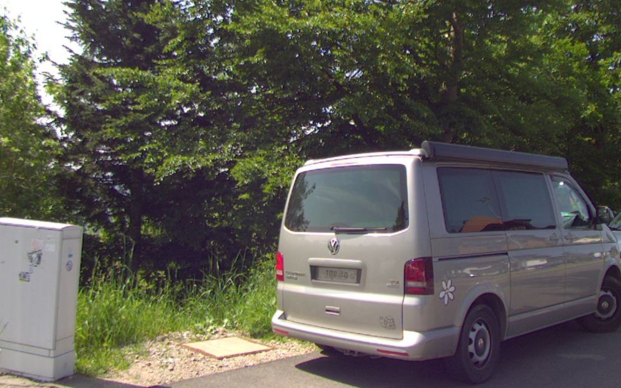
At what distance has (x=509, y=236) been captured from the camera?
18.6 ft

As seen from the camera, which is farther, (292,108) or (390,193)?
(292,108)

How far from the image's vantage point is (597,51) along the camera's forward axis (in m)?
18.5

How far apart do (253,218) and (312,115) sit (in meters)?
1.93

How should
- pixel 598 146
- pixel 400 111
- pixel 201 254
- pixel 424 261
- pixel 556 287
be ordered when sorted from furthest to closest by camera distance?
pixel 598 146
pixel 201 254
pixel 400 111
pixel 556 287
pixel 424 261

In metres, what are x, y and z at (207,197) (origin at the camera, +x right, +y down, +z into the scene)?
(-2.07, 0.06, 12.20)

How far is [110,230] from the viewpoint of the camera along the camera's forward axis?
15.7m

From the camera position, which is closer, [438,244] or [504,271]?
[438,244]

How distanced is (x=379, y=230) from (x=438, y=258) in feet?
1.69

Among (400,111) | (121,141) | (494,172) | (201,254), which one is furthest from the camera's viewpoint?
(201,254)

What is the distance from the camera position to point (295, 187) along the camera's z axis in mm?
5936

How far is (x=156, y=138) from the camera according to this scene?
10.7 m

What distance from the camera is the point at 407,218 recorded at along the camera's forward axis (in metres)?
4.89

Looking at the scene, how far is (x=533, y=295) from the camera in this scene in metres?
5.92

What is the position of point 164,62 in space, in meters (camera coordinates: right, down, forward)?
(-2.85, -2.46, 11.85)

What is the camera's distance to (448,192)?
203 inches

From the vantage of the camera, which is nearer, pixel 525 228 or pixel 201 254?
pixel 525 228

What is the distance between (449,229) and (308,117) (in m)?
5.49

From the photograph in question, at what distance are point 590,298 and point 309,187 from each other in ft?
11.7

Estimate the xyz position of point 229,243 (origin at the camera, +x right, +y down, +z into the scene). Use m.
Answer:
(-1.64, 0.96, 12.30)

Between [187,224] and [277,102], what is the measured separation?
117 inches

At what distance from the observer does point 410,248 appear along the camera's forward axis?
4920 millimetres

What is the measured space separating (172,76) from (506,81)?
6694 mm
